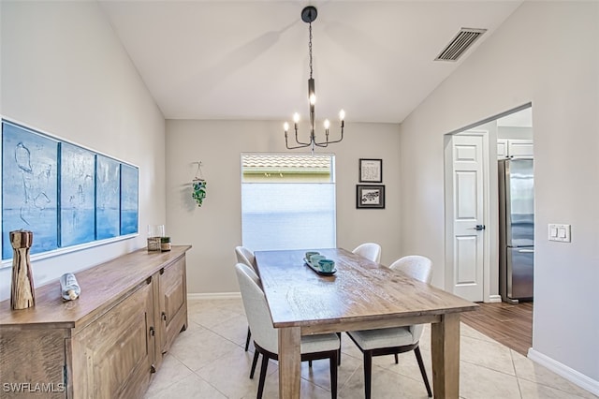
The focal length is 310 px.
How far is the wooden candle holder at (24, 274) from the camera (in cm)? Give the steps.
Edge pixels: (21, 229), (22, 309)
Real size ~ 33.3 cm
Apparent size = sqrt((22 - 21)**2 + (309 - 229)**2) = 80 px
Distance = focal length * real size / apparent size = 310 * 33.3 / 80 = 129.0 cm
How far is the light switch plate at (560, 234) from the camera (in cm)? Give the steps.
Edge pixels: (548, 233), (570, 233)
Real size ~ 16.8 cm
Apparent size = 570 - 548 = 22 px
Distance = focal length * real size / apparent size = 310 * 16.8 / 22 = 236.7 cm
